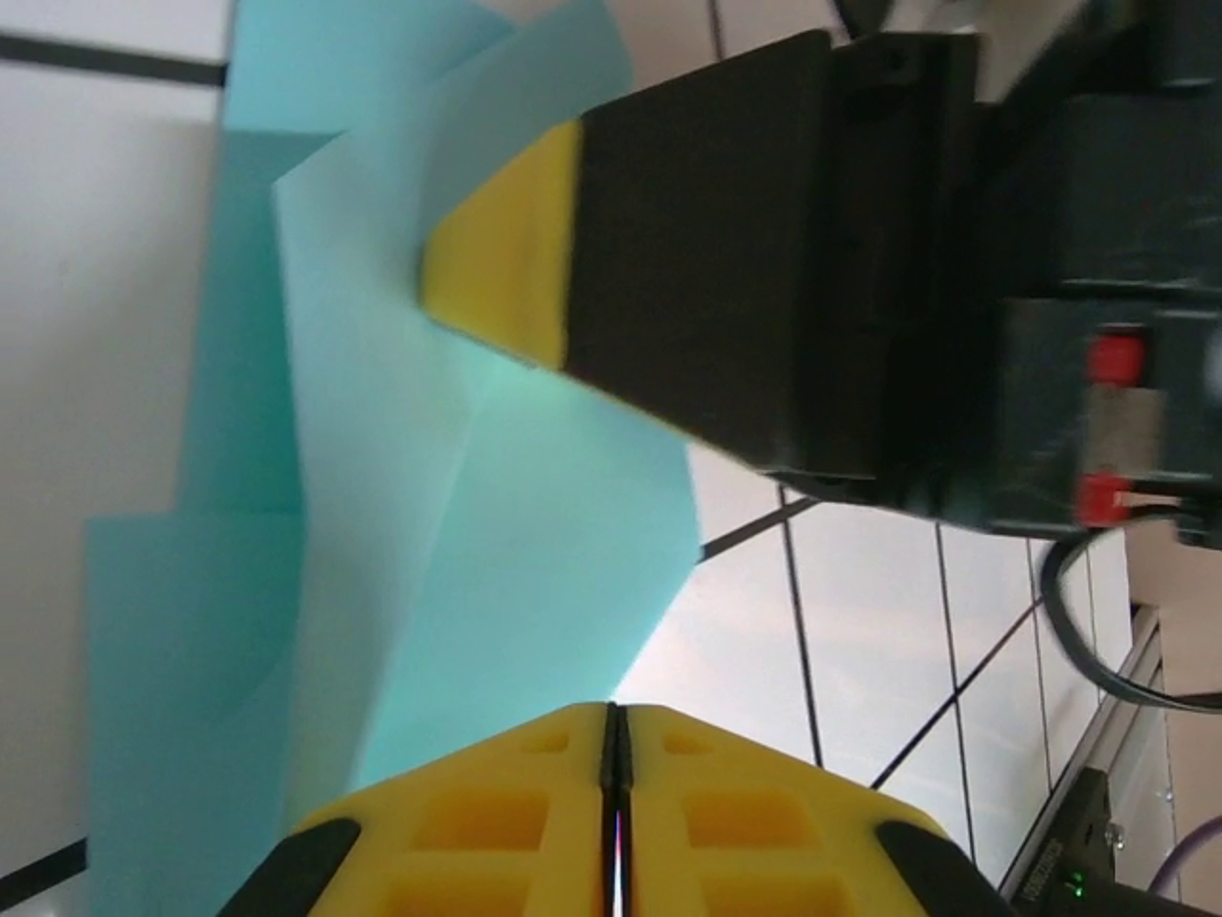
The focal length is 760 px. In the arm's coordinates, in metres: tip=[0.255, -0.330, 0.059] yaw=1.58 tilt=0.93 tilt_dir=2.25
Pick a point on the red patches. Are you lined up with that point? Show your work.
Red patches: pixel (1114, 363)
Spot straight below the gripper: (407, 677)
Error right in the image ≈ 0.019 m
Error up in the image ≈ 0.043 m
Image right, in the arm's axes = (cos(yaw), sin(yaw)) = (cos(1.58), sin(1.58)) = (-0.009, 1.000)
Image up, in the arm's axes = (-sin(yaw), cos(yaw)) = (-1.000, -0.009)
Move = error right × image right + error up × image up = 0.019 × (-0.009, 1.000) + 0.043 × (-1.000, -0.009) = (-0.043, 0.019) m
Goal = tip + move = (0.255, -0.330) + (-0.043, 0.019) = (0.212, -0.311) m
Distance to move = √((-0.043)² + 0.019²) = 0.047 m
Lined up (within 0.02 m)? 0.047 ≥ 0.02, so no
